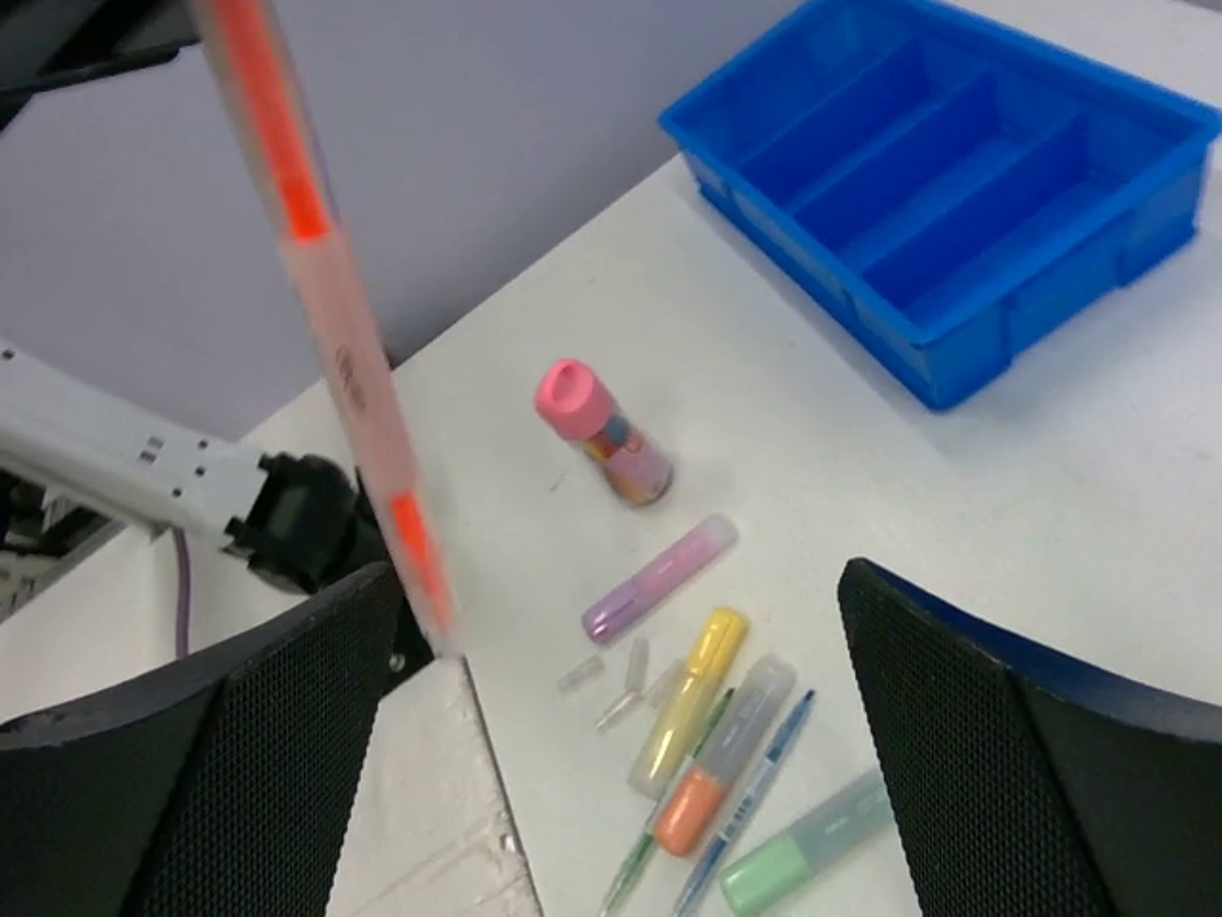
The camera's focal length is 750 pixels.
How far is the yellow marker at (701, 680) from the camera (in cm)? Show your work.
Physical span: about 11.7 cm
Endpoints: (647, 796), (735, 611)
Span in pixels = sqrt((735 - 647)^2 + (796 - 611)^2) = 205 px
Depth = focal length * physical span / span in pixels = 750 * 11.7 / 205 = 42.8 cm
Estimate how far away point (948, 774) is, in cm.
9.9
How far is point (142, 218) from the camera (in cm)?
62.8
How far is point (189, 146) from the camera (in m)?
0.606
